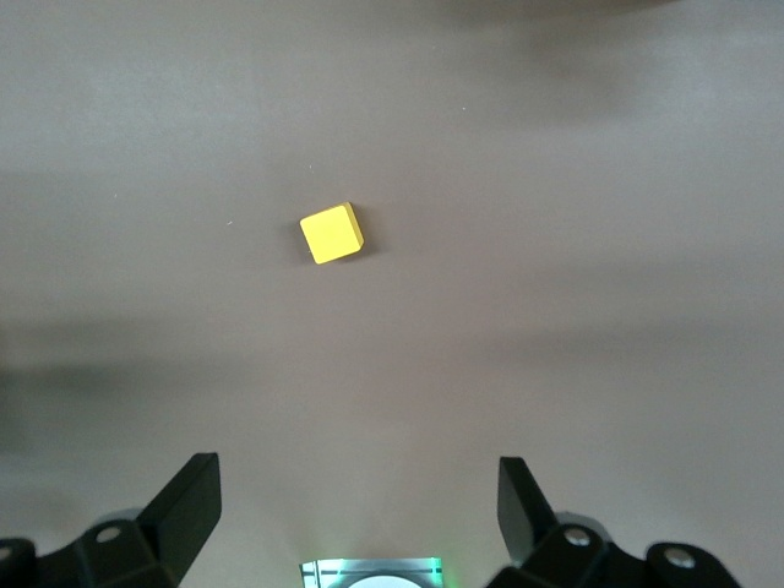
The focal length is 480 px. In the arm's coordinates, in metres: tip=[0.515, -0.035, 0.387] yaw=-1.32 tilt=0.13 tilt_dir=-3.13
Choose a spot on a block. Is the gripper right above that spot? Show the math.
Block: pixel (333, 234)
Spot straight below the gripper: (392, 265)
Gap right in the picture: about -0.058 m
Gap up in the picture: about 0.042 m
Picture right, in the arm's axes = (cos(yaw), sin(yaw)) = (cos(-1.32), sin(-1.32)) = (0.248, -0.969)
Picture up, in the arm's axes = (-sin(yaw), cos(yaw)) = (0.969, 0.248)
Move = gap right * picture right + gap up * picture up = -0.058 * (0.248, -0.969) + 0.042 * (0.969, 0.248) = (0.026, 0.067) m
Target = tip + move = (0.515, -0.035) + (0.026, 0.067) = (0.541, 0.032) m
Distance to move = sqrt(0.026^2 + 0.067^2) = 0.072 m
Lined up (within 0.02 m)? 0.072 >= 0.02, so no
